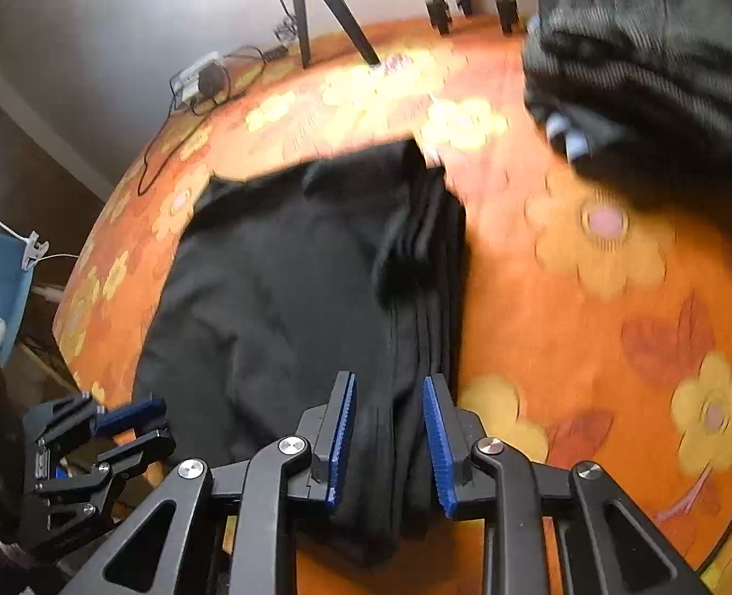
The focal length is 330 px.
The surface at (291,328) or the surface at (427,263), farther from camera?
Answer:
the surface at (291,328)
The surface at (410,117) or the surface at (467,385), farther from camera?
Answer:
the surface at (410,117)
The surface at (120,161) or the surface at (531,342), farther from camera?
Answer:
the surface at (120,161)
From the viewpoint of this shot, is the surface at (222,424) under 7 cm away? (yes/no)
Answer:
no
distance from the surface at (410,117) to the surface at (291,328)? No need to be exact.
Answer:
20 cm
